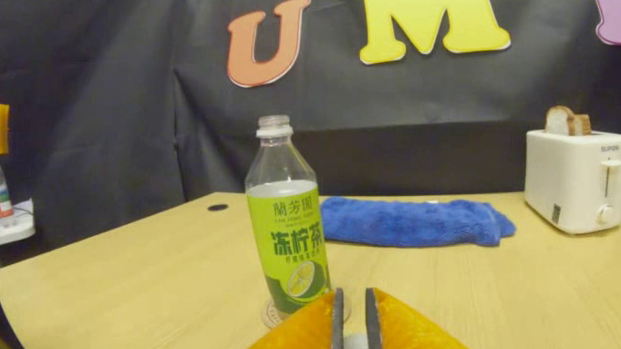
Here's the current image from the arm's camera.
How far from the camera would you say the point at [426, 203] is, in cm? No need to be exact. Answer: Looks like 54cm.
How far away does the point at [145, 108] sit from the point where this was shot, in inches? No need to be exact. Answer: It's 35in away.
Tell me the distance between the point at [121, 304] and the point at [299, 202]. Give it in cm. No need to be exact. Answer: Straight line: 29cm.
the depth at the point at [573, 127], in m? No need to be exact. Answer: The camera is 0.33m from the point at [573, 127].
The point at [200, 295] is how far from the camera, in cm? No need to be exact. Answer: 32cm or so.
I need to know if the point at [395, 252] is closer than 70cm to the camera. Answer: yes
